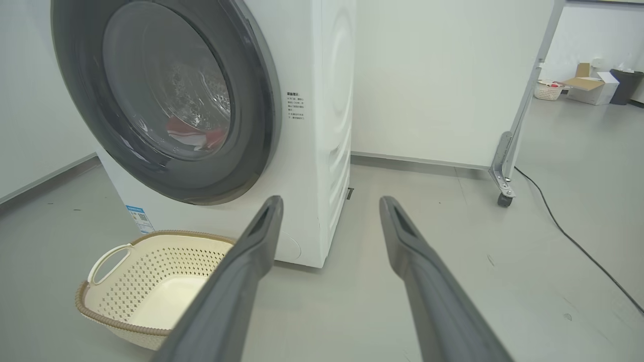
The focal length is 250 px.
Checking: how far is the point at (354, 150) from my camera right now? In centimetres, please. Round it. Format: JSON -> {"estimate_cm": 105}
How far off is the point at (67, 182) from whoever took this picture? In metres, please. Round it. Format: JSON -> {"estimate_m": 1.01}
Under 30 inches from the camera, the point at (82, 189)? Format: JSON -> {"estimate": false}
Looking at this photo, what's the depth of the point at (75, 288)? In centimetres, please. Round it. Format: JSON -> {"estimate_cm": 58}
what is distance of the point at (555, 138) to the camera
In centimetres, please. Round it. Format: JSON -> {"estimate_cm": 131}
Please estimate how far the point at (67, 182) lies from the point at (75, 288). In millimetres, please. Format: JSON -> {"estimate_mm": 686}
